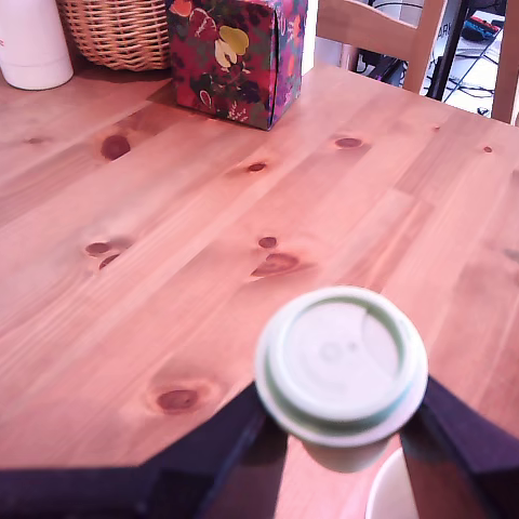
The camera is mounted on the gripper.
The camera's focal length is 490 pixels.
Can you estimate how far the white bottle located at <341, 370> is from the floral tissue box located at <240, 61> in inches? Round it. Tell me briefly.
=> About 18 inches apart.
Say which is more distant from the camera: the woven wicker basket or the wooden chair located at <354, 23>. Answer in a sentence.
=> I'd go with the wooden chair.
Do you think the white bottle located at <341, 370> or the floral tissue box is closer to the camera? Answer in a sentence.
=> The white bottle is closest.
